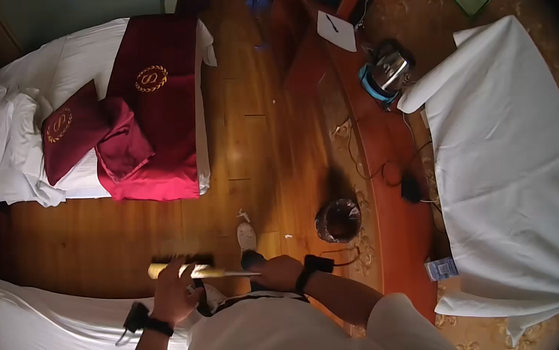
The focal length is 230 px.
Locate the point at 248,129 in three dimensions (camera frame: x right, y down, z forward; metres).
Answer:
(-0.212, -0.312, 1.585)

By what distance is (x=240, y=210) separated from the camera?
4.638 ft

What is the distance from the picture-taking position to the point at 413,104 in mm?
725

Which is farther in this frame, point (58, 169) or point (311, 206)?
point (311, 206)

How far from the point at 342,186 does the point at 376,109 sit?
66.6 cm

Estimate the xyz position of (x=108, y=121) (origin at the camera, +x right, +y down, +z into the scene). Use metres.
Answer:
(-0.783, -0.264, 0.852)

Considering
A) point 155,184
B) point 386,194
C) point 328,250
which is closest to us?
point 386,194

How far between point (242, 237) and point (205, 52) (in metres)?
1.386

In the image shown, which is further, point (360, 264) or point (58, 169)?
point (360, 264)

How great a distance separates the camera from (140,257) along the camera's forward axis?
1.172 meters

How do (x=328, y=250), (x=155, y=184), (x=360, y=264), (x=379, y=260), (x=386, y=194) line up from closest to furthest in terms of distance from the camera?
(x=379, y=260) < (x=386, y=194) < (x=155, y=184) < (x=360, y=264) < (x=328, y=250)

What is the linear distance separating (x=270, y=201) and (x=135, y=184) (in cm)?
82.9

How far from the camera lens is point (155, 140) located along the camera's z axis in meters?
0.950

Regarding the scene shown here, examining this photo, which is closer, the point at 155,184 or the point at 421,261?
the point at 421,261

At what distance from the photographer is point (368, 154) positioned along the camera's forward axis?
2.682 ft

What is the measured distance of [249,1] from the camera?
74.59 inches

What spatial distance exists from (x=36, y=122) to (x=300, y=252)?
1747mm

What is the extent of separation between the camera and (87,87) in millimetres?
867

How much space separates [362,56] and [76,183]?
1.587 meters

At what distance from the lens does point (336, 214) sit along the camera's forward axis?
1367mm

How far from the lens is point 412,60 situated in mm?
803

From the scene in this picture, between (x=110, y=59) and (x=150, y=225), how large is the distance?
1.055 metres

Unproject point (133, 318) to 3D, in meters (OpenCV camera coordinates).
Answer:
(-0.298, 0.308, 0.353)
